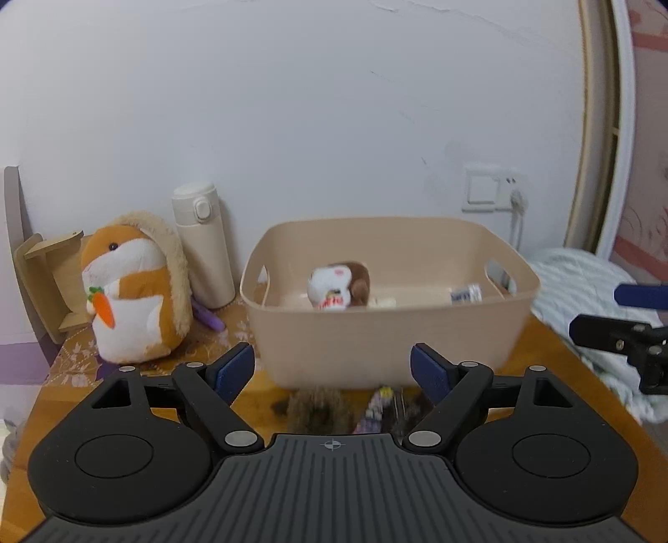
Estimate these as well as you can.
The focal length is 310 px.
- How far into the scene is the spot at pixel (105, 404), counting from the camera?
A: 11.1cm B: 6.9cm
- B: 6.9cm
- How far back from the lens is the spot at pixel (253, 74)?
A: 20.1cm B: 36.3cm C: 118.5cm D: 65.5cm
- B: 36.3cm
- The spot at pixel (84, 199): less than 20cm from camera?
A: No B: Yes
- A: No
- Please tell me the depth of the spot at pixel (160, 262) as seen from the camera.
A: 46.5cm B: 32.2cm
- B: 32.2cm
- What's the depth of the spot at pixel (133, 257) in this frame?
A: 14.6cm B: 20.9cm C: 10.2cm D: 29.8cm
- D: 29.8cm
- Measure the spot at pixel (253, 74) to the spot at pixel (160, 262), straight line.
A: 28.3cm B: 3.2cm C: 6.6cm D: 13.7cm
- A: 28.3cm
